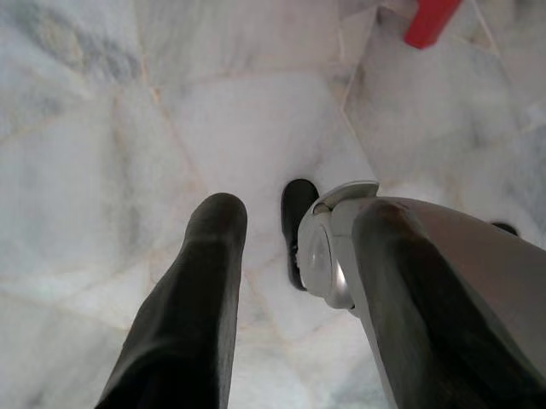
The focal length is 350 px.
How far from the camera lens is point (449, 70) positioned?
641 mm

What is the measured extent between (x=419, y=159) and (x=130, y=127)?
0.532 metres

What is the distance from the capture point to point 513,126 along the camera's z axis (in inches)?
25.28

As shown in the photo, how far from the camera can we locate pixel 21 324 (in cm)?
63.5

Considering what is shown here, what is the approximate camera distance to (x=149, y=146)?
24.82 inches

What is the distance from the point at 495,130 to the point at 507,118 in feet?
0.105

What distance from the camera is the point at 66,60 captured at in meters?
0.633

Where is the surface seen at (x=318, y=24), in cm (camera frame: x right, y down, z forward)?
(8.4, -33.3, 63.7)

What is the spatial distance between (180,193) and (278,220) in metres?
0.184

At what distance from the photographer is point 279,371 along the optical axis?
0.635 m

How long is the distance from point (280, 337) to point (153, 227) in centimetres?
30.6

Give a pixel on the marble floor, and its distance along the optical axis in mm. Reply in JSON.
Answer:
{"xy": [101, 153], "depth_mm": 631}

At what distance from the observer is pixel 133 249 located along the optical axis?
2.068 ft

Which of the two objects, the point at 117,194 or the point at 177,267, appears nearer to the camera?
the point at 177,267

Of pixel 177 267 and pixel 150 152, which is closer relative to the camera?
pixel 177 267

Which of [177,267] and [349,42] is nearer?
[177,267]

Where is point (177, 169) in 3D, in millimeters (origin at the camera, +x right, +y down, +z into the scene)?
(-174, -64, 630)

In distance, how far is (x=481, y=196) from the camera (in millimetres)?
640
